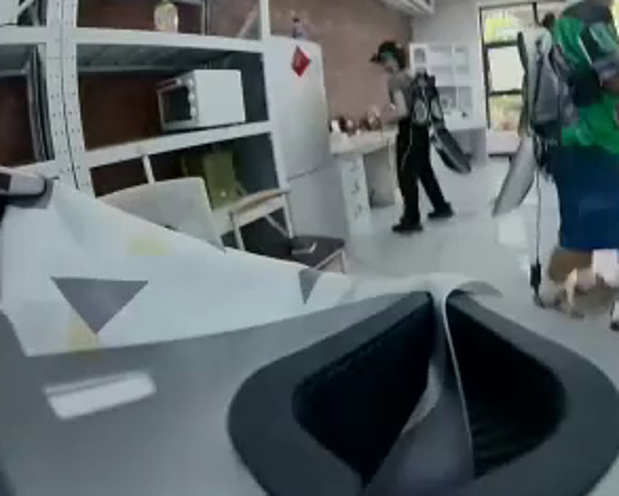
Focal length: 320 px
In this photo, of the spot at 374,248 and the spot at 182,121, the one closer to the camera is the spot at 182,121.
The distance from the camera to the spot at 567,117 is 78 centimetres.
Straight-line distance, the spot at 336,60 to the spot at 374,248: 207 centimetres.
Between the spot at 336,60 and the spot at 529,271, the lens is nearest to the spot at 529,271.
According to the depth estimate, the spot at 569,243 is 97 centimetres from the camera.
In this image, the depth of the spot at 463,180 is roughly 346 centimetres.
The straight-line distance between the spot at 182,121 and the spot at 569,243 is 182 centimetres.
